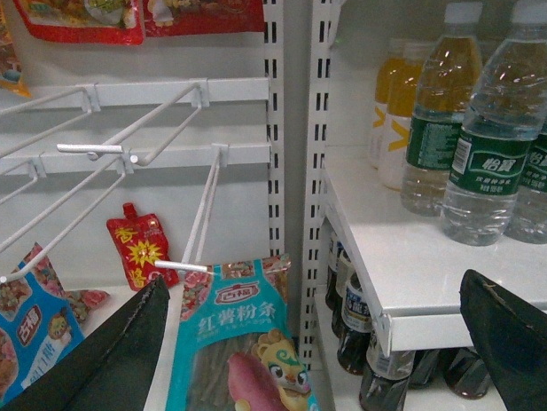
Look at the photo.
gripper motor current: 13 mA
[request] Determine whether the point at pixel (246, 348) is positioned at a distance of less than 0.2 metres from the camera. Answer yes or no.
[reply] No
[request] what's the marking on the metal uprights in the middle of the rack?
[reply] they have rows of small dark slots running up them.
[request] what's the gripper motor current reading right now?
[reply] 13 mA
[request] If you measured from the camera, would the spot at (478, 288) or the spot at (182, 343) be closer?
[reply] spot at (478, 288)
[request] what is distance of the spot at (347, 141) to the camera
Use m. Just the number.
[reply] 0.590
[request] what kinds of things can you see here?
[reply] bottles, colorful packets, white shelves, hanging hooks and dark gripper fingers
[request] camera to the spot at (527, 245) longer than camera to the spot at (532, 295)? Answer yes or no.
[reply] Yes
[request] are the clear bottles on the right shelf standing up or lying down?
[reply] they're standing upright.
